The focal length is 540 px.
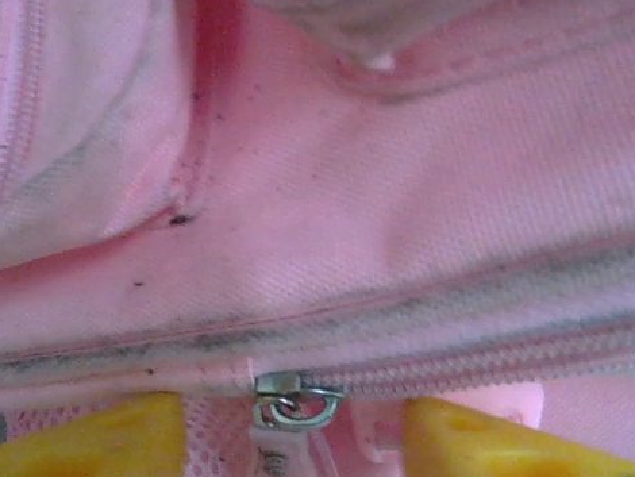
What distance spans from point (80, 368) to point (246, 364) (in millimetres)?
29

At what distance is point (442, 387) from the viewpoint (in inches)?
3.04

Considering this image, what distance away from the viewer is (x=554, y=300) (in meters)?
0.07

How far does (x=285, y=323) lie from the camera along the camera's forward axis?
0.08 m

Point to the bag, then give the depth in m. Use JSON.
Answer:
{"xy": [396, 214], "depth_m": 0.078}

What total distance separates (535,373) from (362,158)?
0.04 m

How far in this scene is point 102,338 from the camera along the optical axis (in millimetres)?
84

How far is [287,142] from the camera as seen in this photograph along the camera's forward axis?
0.09m

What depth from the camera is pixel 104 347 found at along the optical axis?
0.09 m

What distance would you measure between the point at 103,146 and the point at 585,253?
0.07 metres

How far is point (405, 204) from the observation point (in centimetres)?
7.8

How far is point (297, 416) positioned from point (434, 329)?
27 millimetres

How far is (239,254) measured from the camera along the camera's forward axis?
8.2 cm

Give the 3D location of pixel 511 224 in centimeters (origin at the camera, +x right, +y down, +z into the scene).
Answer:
(2.5, -0.2, 7.0)

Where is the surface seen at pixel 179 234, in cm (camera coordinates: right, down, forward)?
(-2.3, -0.1, 8.8)
